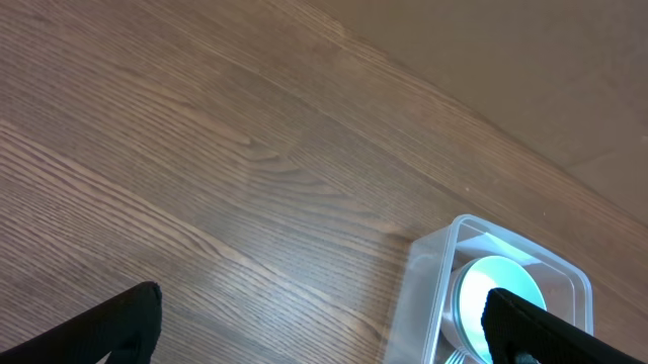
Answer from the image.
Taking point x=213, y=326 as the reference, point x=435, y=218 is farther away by 128 mm.
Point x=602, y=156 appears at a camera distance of 507 mm.
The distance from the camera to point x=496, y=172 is 514 mm.
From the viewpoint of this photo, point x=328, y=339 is 351 mm away.
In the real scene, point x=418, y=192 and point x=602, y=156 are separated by 314 mm, point to point.
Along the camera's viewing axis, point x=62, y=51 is 358 mm out.
